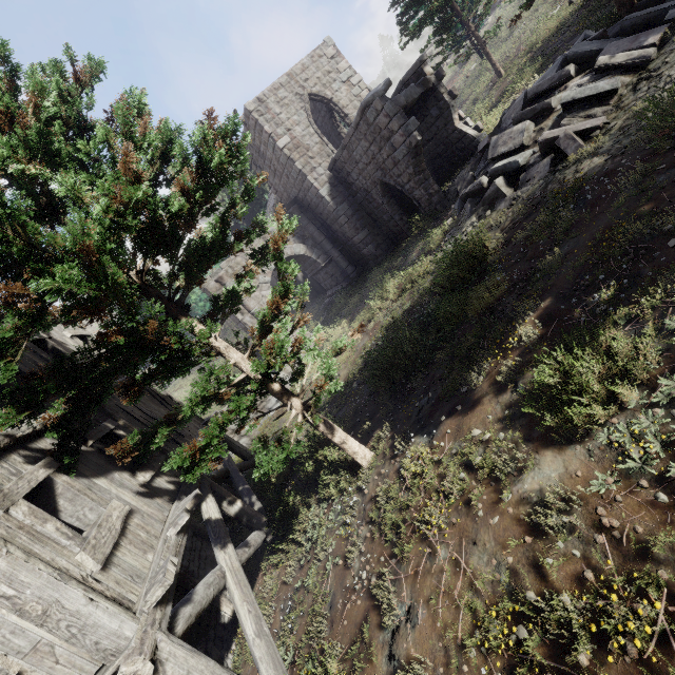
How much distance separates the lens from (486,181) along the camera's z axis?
10.2 metres

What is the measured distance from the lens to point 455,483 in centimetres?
452

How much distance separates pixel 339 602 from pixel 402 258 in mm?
12753

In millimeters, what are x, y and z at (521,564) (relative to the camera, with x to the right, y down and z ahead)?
(1864, 2302, 3418)

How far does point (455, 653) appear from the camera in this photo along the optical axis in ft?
11.2

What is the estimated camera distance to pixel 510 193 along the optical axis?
9117 millimetres

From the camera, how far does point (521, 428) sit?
14.1 ft

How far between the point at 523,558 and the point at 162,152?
7.10m

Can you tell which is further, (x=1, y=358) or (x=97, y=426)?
(x=97, y=426)

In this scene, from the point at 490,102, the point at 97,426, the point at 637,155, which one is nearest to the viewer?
the point at 637,155

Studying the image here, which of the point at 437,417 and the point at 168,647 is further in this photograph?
the point at 437,417

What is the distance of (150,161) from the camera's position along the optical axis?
17.2 ft

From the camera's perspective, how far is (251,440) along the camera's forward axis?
16.7 metres

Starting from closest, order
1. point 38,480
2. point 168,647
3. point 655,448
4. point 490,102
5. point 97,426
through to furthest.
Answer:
point 655,448 → point 168,647 → point 38,480 → point 97,426 → point 490,102

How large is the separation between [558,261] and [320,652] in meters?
7.24

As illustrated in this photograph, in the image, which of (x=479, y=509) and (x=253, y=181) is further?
(x=253, y=181)

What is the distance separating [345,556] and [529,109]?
38.5 ft

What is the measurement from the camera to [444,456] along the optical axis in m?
5.19

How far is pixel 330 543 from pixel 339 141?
74.4 ft

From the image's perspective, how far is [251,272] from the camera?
6871 millimetres

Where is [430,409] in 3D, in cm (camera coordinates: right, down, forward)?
(177, 137, 641)

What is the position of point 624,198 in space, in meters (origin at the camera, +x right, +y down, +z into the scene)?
(4.55, -2.19, 5.34)

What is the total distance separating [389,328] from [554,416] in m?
7.37
